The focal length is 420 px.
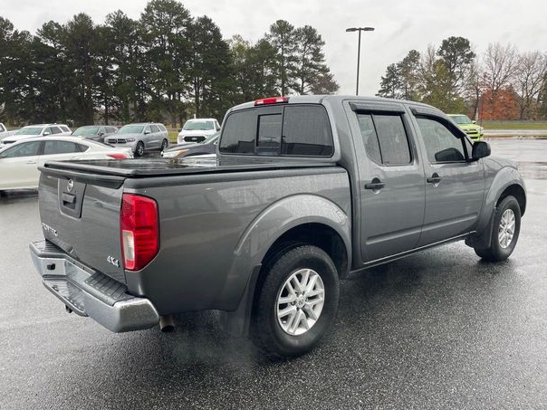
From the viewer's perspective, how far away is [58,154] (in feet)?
35.1

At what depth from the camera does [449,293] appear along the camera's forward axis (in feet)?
14.2

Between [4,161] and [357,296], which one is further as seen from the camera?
[4,161]

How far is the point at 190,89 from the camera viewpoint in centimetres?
5809

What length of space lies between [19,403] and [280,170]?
220 cm

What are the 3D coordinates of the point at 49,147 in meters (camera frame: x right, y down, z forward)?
(-5.75, -1.49, 10.75)

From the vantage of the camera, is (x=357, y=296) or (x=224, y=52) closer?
(x=357, y=296)

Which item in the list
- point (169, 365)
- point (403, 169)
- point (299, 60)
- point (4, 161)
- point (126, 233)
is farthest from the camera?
point (299, 60)

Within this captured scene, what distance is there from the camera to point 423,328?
3525mm

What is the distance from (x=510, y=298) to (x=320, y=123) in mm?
2607

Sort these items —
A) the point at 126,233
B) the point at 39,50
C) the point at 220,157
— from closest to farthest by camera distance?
the point at 126,233 < the point at 220,157 < the point at 39,50

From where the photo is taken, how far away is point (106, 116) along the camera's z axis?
62.4 meters

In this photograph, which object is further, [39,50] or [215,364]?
[39,50]

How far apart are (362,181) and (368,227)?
40cm

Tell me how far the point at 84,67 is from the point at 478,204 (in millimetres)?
64364

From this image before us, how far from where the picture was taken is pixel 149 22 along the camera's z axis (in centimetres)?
5703

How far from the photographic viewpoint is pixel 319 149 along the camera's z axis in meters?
3.55

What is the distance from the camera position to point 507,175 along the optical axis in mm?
5108

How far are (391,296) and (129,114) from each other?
199 feet

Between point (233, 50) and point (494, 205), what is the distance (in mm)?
73497

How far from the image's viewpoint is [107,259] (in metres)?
2.54

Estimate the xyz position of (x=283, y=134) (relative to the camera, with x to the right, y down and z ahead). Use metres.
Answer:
(0.09, -0.66, 3.91)

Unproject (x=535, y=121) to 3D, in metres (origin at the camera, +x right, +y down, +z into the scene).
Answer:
(46.61, -14.81, 74.55)
